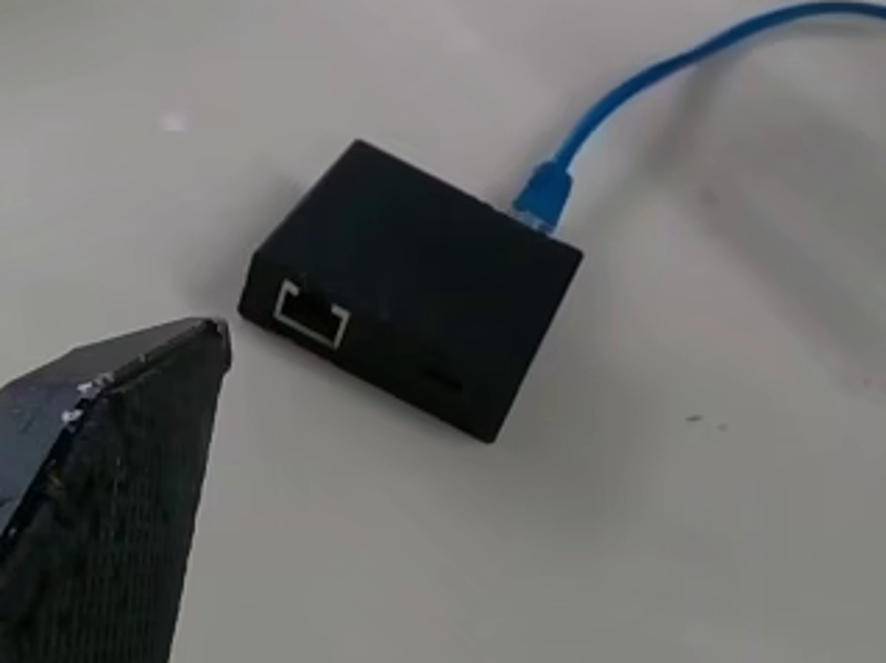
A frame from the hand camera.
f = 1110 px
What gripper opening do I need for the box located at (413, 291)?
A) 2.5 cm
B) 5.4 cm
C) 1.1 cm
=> B
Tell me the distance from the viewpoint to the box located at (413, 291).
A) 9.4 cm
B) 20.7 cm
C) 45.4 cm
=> B
